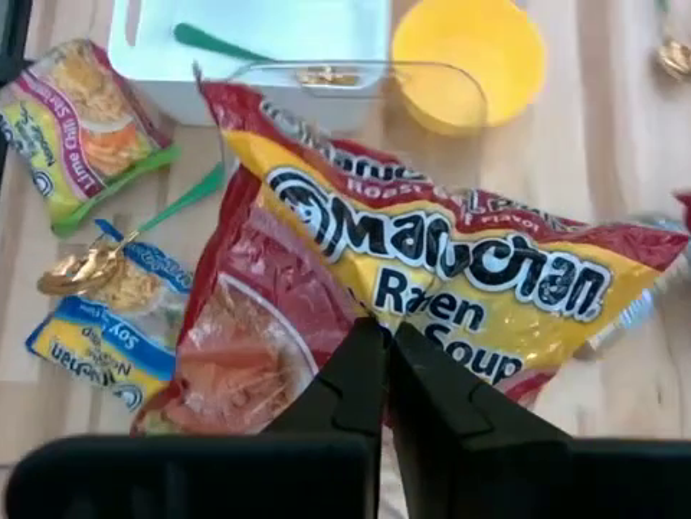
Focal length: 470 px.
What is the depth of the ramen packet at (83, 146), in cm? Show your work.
Actual span ≈ 12.4 cm
Edges: (29, 70), (116, 192)
Span in the image = √((116 − 29)² + (192 − 70)²) = 150 px
Distance from the camera = focal length × actual span ÷ span in the image = 470 × 12.4 ÷ 150 = 38.9 cm
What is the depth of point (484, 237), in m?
0.114
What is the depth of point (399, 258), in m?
0.108
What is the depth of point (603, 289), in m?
0.116
